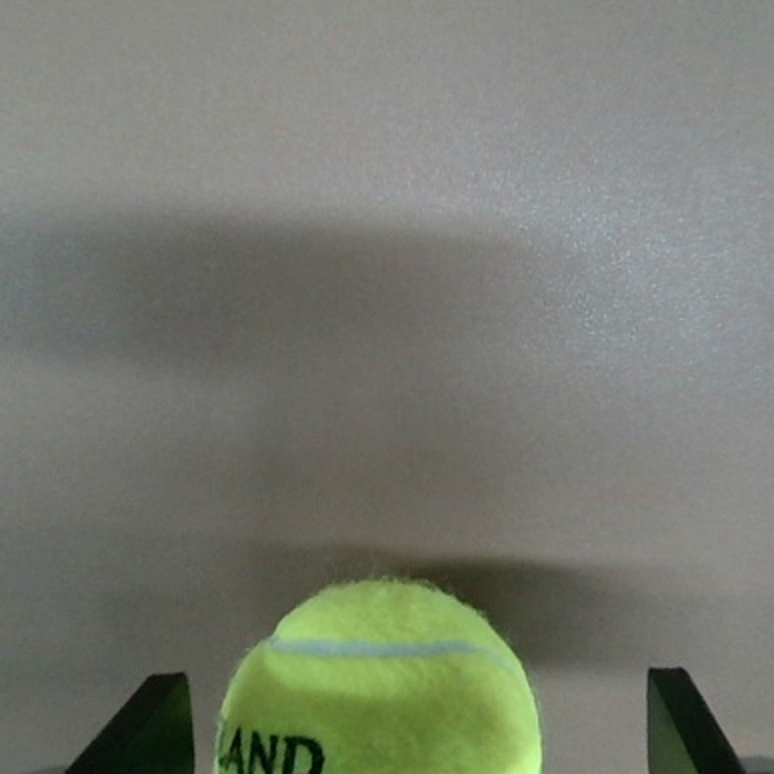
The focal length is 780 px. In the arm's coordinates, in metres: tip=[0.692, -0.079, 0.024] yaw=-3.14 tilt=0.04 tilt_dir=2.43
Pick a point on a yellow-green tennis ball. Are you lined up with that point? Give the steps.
Yellow-green tennis ball: at (377, 733)
Going straight down, the gripper lands at: (419, 685)
Error right in the image ≈ -0.006 m
Error up in the image ≈ 0.008 m (measured in the arm's xy plane; from this camera angle, the point appears below the landing spot)
Image right, in the arm's axes = (cos(yaw), sin(yaw)) = (cos(-3.14), sin(-3.14)) = (-1.000, -0.002)
Image up, in the arm's axes = (-sin(yaw), cos(yaw)) = (0.002, -1.000)
Move = error right * image right + error up * image up = -0.006 * (-1.000, -0.002) + 0.008 * (0.002, -1.000) = (0.006, -0.008) m
New position = tip + move = (0.692, -0.079) + (0.006, -0.008) = (0.698, -0.087) m
Distance to move = sqrt(0.006^2 + (-0.008)^2) = 0.010 m
Lined up (within 0.02 m)? 0.010 < 0.02, so yes
